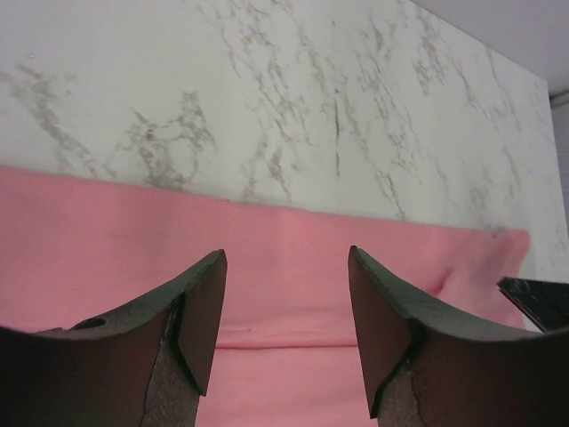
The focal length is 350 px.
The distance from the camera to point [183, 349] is 8.9 cm.
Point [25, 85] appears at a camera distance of 23.0 cm.
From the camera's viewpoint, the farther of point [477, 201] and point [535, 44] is point [535, 44].
